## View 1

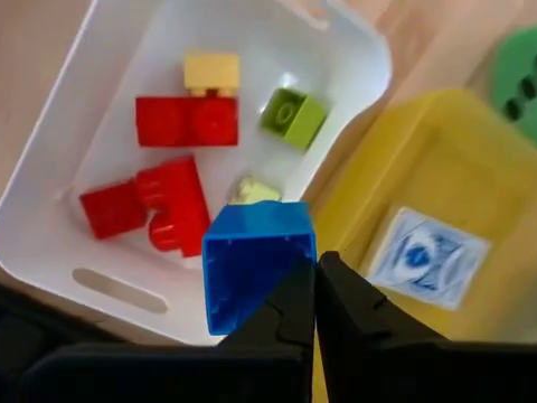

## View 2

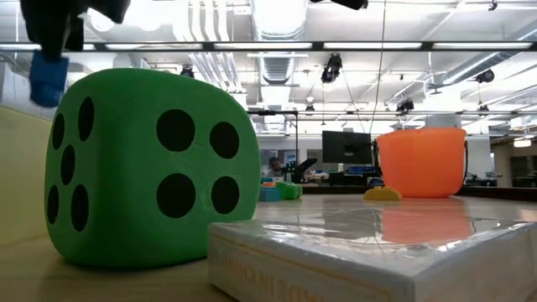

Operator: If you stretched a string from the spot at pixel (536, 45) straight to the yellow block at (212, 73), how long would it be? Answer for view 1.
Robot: About 0.209 metres apart.
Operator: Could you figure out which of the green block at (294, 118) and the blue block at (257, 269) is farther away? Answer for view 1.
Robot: The green block is farther.
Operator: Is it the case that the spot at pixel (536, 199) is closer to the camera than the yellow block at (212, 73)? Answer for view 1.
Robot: No.
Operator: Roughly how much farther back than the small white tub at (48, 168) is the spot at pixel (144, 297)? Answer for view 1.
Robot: Depth difference is 0.038 metres.
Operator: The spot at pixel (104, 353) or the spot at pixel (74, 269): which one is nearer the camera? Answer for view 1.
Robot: The spot at pixel (104, 353) is the nearer one.
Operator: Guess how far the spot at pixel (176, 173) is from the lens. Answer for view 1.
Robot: Its depth is about 0.227 metres.
